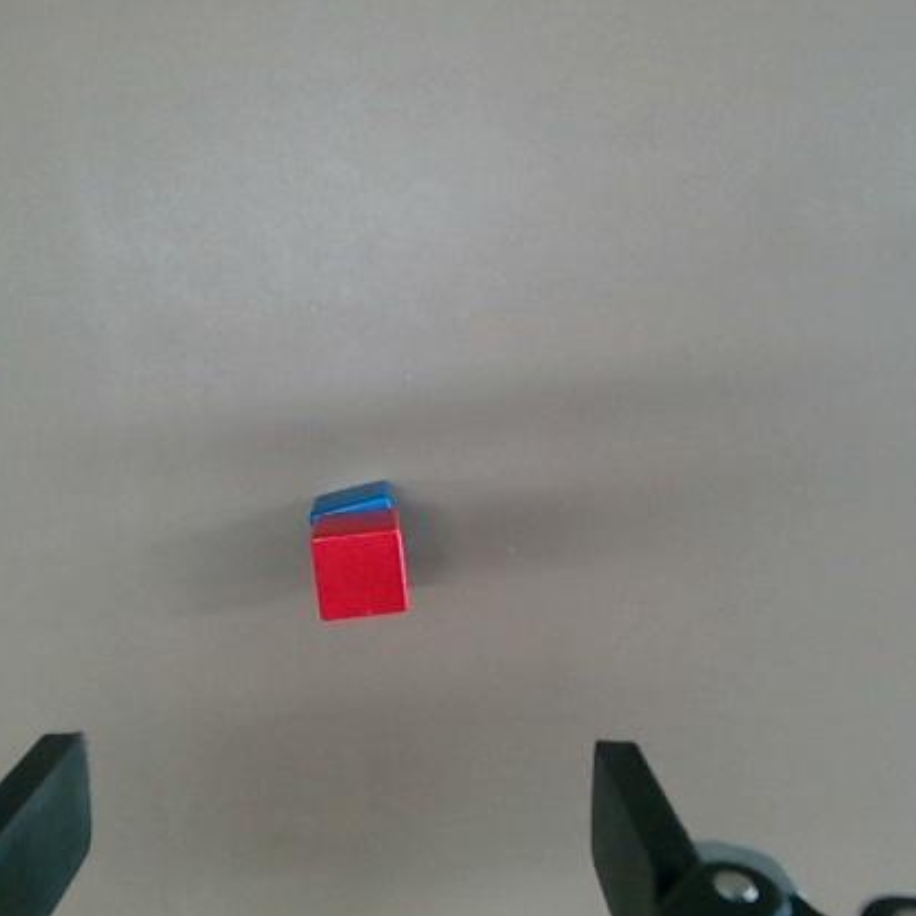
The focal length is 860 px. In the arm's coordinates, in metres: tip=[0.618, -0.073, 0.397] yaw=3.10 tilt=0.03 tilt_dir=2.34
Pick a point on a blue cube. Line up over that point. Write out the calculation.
Blue cube: at (353, 502)
Going straight down, the gripper lands at: (368, 452)
Gap right in the picture ≈ -0.008 m
Gap up in the picture ≈ -0.023 m
Picture right, in the arm's axes = (cos(yaw), sin(yaw)) = (cos(3.10), sin(3.10)) = (-0.999, 0.042)
Picture up, in the arm's axes = (-sin(yaw), cos(yaw)) = (-0.042, -0.999)
Move = gap right * picture right + gap up * picture up = -0.008 * (-0.999, 0.042) + (-0.023) * (-0.042, -0.999) = (0.009, 0.023) m
Goal = tip + move = (0.618, -0.073) + (0.009, 0.023) = (0.627, -0.050) m
Distance to move = sqrt(0.009^2 + 0.023^2) = 0.025 m
Lined up before moving (within 0.02 m)? 0.025 >= 0.02, so no
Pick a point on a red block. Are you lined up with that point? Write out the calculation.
Red block: at (358, 568)
Going straight down, the gripper lands at: (368, 452)
Gap right in the picture ≈ -0.005 m
Gap up in the picture ≈ -0.049 m
Picture right, in the arm's axes = (cos(yaw), sin(yaw)) = (cos(3.10), sin(3.10)) = (-0.999, 0.042)
Picture up, in the arm's axes = (-sin(yaw), cos(yaw)) = (-0.042, -0.999)
Move = gap right * picture right + gap up * picture up = -0.005 * (-0.999, 0.042) + (-0.049) * (-0.042, -0.999) = (0.007, 0.049) m
Goal = tip + move = (0.618, -0.073) + (0.007, 0.049) = (0.625, -0.024) m
Distance to move = sqrt(0.007^2 + 0.049^2) = 0.049 m
Lined up (within 0.02 m)? 0.049 >= 0.02, so no
